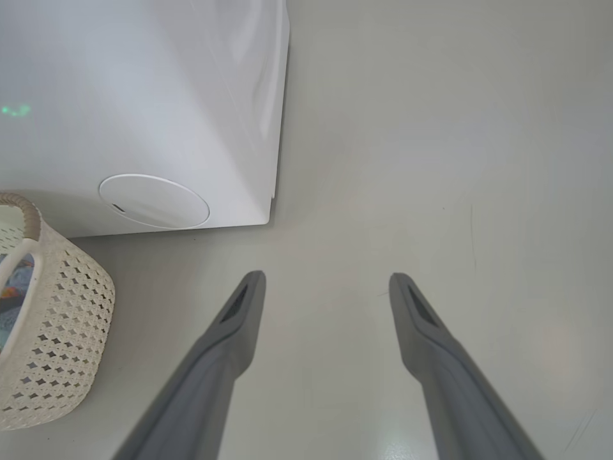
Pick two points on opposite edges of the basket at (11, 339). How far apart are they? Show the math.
Real span ≈ 20.6 cm
Opposite edges: (11, 193), (11, 429)
Span in pixels = 429 - 193 = 236 px
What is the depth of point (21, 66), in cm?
18.1
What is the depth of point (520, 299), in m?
0.286
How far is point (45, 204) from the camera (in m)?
0.321
